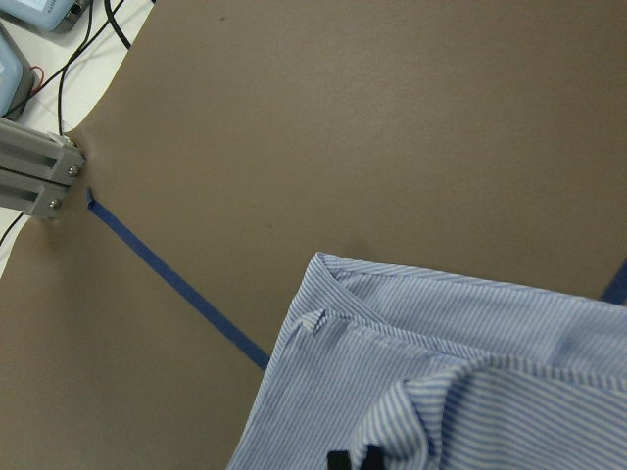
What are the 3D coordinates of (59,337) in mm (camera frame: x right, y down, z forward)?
(-214, 87, 378)

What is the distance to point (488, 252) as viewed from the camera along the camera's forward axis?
0.243 m

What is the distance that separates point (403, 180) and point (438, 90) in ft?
0.189

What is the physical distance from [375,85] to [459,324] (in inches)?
6.13

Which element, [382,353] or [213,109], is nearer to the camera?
[382,353]

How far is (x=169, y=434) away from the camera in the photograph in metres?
0.314

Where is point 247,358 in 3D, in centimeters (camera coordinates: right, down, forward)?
(-4.4, 8.2, 29.7)

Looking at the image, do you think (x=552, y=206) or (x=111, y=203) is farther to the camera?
(x=111, y=203)

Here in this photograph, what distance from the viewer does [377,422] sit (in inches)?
8.86

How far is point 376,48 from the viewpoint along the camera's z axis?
29.4 centimetres

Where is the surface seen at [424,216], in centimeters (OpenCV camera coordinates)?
(6.4, -1.0, 26.2)

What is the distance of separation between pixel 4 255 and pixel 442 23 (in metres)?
0.601

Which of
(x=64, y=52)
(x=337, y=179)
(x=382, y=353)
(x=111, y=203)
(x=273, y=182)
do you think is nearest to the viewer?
(x=382, y=353)

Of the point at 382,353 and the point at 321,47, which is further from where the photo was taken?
the point at 321,47

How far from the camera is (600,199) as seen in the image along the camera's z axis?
0.225 meters

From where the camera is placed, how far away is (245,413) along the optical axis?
0.292m

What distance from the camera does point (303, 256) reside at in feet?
0.956

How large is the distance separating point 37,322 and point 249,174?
239mm

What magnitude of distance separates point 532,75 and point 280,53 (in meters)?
0.171

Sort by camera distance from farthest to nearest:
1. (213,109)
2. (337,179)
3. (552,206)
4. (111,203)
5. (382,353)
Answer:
(111,203), (213,109), (337,179), (382,353), (552,206)

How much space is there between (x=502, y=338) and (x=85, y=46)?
60.2 cm

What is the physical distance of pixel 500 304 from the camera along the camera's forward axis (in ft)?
0.763

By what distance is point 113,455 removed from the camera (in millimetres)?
333
